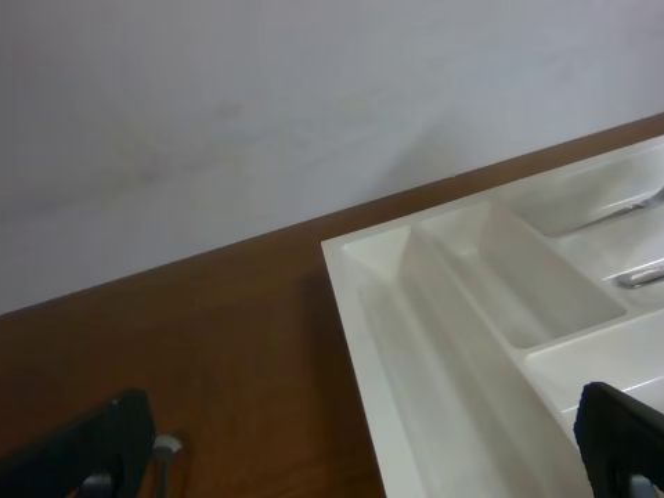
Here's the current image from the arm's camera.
Query: please estimate depth for point (538, 222)
Options: 26.8 cm | 117.7 cm | 71.9 cm | 43.9 cm
Result: 43.9 cm
Query: Estimate the camera's range to point (646, 361).
Options: 37.7 cm | 26.6 cm
Result: 26.6 cm
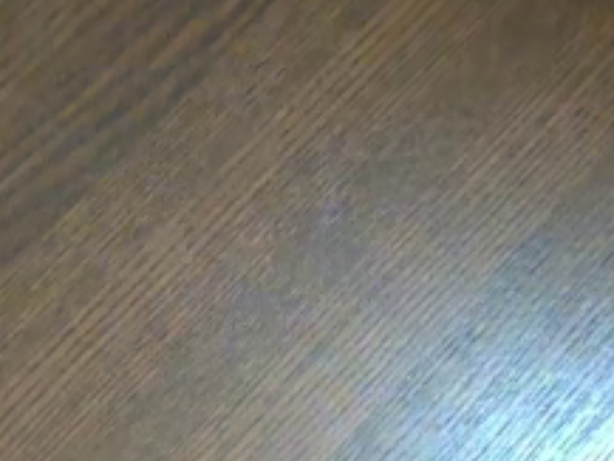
Query: please estimate depth for point (493, 21)
Options: 27.8 cm | 13.5 cm | 57.3 cm
Result: 27.8 cm
Query: Estimate the camera's range to point (29, 35).
Options: 24.4 cm | 17.0 cm
Result: 24.4 cm
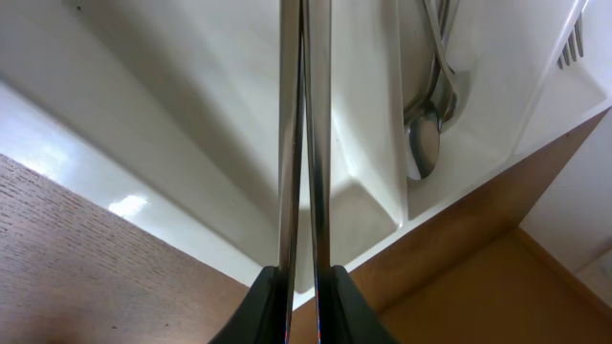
Query: please estimate depth for point (501, 17)
Options: 18.1 cm | 27.4 cm
Result: 18.1 cm
Query: Estimate the camera's range to point (378, 230).
Options: 25.1 cm | 44.4 cm | 14.1 cm
Result: 25.1 cm
